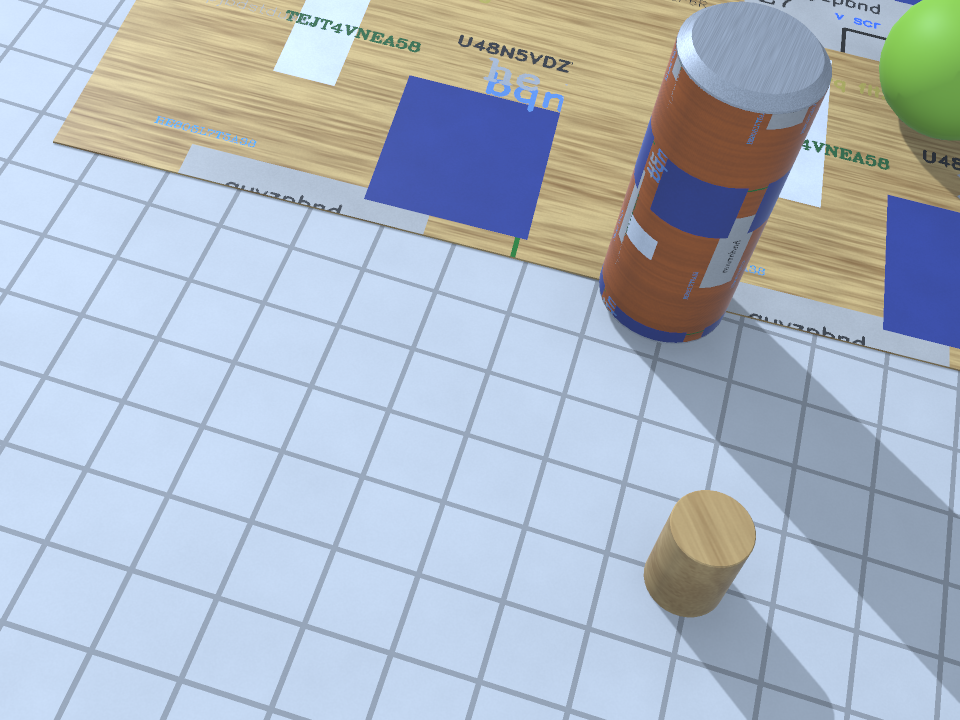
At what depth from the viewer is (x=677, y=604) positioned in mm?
458

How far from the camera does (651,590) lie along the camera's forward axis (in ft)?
1.525

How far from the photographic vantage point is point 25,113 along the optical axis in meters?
0.561

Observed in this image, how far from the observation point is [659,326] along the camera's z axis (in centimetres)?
52.0

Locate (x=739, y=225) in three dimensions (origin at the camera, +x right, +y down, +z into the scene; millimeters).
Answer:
(92, -48, 473)

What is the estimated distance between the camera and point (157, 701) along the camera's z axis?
0.422 metres

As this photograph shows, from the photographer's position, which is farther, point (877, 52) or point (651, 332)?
point (877, 52)

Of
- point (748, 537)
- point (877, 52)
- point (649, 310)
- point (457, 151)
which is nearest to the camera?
point (748, 537)

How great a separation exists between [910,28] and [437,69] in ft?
0.699

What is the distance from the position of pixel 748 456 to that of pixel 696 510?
7.1cm

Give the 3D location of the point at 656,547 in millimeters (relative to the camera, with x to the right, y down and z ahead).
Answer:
(61, 64, 457)

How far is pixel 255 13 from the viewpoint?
615mm

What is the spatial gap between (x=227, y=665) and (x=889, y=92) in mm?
391

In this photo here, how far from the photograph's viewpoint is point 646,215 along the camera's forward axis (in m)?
0.485

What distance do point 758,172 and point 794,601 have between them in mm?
152

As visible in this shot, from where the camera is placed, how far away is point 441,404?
19.79 inches

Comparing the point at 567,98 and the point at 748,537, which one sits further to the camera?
the point at 567,98
